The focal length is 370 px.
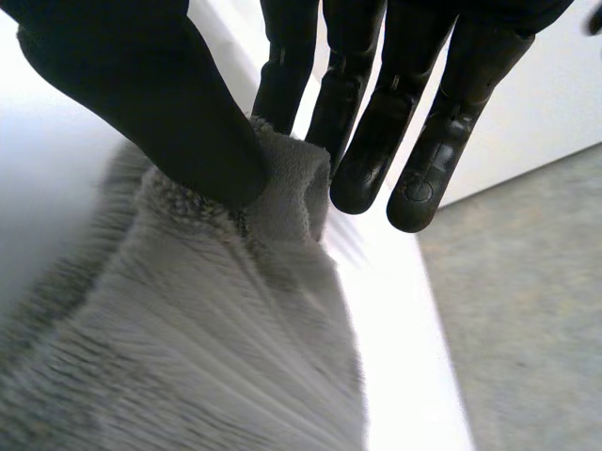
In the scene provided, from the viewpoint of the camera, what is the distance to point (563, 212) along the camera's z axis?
0.664 m

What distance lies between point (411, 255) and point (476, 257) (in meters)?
0.132

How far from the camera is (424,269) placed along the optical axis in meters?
0.750

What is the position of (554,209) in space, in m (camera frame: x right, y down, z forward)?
(0.474, -0.023, 0.678)

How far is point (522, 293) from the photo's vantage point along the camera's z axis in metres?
0.622

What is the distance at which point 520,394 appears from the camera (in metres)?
0.538

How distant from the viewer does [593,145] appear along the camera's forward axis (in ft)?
2.303

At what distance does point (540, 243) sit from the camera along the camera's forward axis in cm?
65.5

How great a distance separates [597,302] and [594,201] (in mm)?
197

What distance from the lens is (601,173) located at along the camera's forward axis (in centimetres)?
67.0

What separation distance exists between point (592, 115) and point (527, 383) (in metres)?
0.480

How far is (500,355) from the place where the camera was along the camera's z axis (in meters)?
0.584

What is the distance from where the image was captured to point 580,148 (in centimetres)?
70.7

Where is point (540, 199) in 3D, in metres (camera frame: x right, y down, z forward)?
(0.467, -0.044, 0.707)

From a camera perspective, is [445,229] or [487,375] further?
[445,229]

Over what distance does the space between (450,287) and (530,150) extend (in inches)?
12.02

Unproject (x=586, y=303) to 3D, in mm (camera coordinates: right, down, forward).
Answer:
(439, 124, 558)

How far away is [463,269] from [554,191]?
0.746 feet

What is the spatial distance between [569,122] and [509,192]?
16.1cm
